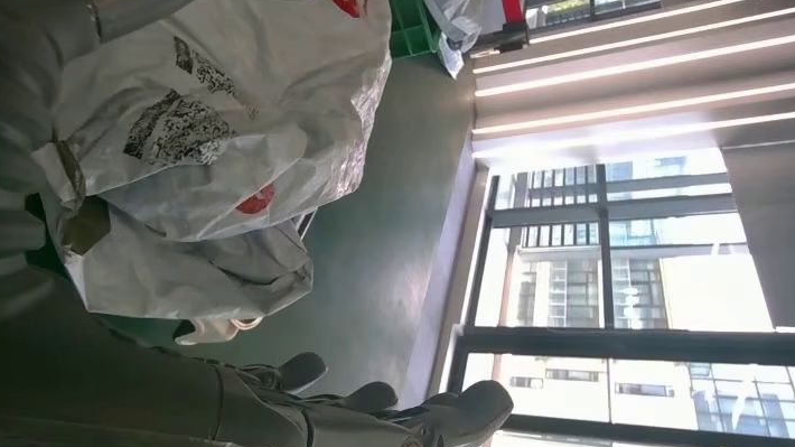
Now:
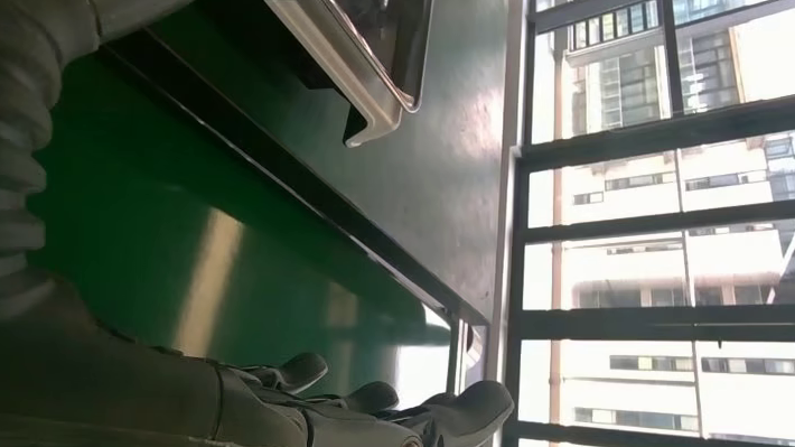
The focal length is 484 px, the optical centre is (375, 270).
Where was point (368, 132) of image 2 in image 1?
[203, 336]
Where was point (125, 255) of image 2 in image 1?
out of view
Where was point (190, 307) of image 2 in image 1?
out of view
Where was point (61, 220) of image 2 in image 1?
out of view
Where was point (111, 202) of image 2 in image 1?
out of view
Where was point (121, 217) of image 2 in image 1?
out of view
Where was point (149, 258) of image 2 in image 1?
out of view
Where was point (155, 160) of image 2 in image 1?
out of view
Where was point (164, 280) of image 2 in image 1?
out of view
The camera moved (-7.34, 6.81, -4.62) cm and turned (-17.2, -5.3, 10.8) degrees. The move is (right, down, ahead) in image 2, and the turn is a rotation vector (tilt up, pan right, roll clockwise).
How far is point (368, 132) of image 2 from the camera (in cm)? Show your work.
In image 1: (203, 336)
Lens distortion: small
Without the rotation = (203, 336) rotated by (17.2, 5.3, -10.8) degrees = (254, 217)
Shift in x = 254 - 368 = -114 px
Pixels from centre = 254 - 375 = -121 px
Depth = (focal length * move right - pixels from centre * move ahead) / shift = (484 * (-7.34) - (-121) * (-4.62)) / (-114) = (-3552.56 - 559.02) / (-114) = -4111.58 / (-114) = 36.1 cm
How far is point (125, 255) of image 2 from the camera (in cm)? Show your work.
In image 1: out of view, so can't triangulate
Depth by eye ~ 30.8 cm
